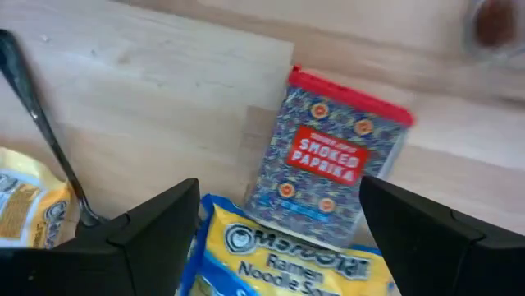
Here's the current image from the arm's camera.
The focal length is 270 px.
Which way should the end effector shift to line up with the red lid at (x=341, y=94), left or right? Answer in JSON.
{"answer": "right"}
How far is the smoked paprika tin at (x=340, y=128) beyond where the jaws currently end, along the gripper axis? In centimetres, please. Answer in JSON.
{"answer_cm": 2}
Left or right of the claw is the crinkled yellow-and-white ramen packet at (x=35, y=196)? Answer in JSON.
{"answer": "left"}
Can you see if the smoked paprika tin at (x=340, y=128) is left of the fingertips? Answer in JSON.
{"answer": false}
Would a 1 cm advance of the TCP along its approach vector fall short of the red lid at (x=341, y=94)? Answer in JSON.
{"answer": true}
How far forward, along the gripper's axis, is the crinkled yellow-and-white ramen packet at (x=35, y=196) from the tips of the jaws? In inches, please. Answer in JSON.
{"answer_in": 2}
